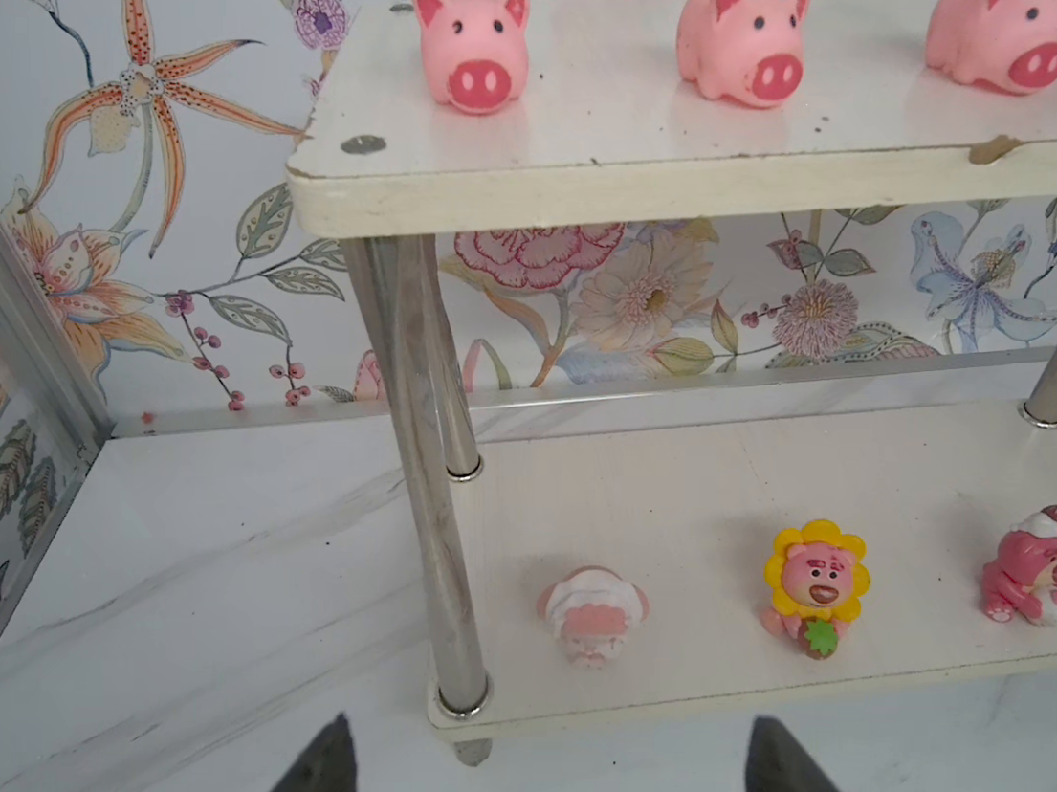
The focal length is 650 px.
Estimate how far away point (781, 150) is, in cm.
16.8
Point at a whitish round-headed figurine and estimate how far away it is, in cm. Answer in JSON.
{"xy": [591, 608], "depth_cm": 33.0}
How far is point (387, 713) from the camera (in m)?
0.411
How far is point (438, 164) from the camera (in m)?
0.162
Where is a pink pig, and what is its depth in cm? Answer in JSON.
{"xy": [476, 62], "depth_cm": 17.7}
